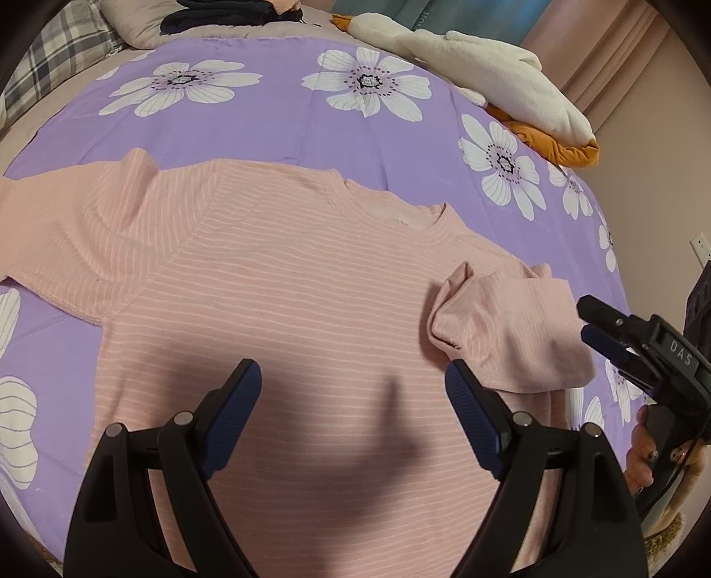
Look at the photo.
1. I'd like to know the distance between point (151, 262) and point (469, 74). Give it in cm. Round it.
About 71 centimeters
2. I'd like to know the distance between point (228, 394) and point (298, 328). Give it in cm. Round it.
About 8 centimeters
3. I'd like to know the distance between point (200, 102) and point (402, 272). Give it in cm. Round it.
About 32 centimeters
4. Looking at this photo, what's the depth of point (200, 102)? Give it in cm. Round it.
About 24 centimeters
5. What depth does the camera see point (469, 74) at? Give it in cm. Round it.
About 45 centimeters
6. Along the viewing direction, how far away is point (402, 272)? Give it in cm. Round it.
About 20 centimeters
